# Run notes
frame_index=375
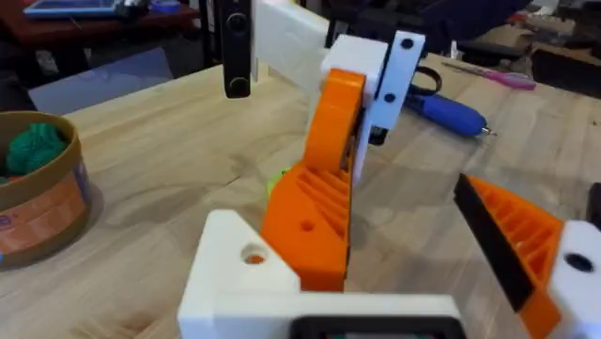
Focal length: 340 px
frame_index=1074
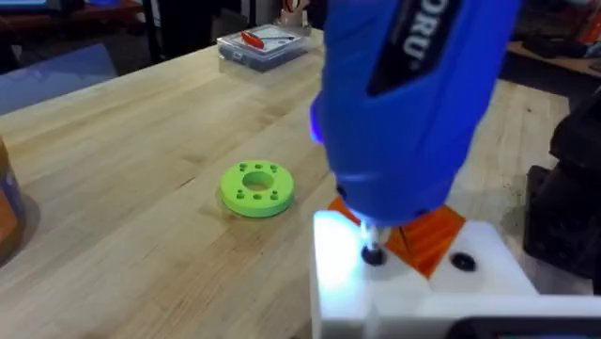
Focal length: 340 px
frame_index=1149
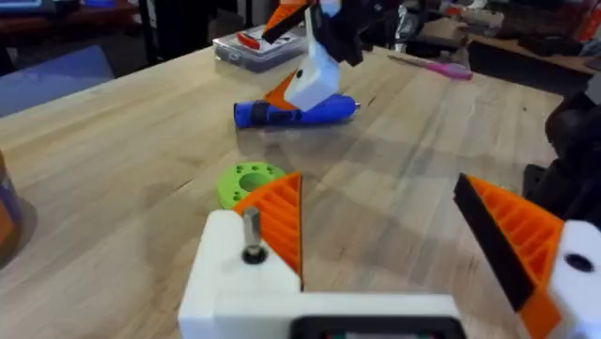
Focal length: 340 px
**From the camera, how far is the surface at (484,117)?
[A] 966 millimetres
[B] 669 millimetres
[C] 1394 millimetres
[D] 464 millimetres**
B

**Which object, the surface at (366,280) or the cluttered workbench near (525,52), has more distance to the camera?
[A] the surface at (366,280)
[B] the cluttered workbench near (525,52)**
B

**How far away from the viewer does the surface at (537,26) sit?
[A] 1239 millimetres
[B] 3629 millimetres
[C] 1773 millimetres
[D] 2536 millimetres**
C

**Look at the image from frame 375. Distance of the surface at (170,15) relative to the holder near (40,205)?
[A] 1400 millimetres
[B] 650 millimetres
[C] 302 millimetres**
A

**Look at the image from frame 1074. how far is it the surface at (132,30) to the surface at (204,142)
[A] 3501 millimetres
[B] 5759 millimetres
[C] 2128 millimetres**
A

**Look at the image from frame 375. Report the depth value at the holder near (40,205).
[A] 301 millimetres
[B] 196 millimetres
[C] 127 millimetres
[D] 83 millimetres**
A

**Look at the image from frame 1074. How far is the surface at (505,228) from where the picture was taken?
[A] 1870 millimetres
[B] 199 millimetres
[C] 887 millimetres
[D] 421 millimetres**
D

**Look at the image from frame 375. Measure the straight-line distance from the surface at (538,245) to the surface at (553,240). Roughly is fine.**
5 millimetres.

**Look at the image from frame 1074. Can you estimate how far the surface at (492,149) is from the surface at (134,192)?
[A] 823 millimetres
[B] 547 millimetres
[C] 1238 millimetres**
B

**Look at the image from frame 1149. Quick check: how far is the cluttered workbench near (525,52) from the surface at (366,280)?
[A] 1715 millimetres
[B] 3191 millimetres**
A

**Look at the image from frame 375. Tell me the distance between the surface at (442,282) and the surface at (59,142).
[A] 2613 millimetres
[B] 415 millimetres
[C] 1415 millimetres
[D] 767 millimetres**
B

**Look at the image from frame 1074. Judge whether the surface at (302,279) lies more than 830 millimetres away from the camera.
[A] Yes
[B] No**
B

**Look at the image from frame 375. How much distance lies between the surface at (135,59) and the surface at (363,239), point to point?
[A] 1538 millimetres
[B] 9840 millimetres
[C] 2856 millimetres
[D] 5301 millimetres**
A

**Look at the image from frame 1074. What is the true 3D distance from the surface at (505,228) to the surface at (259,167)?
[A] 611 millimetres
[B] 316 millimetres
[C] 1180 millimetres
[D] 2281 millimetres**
B

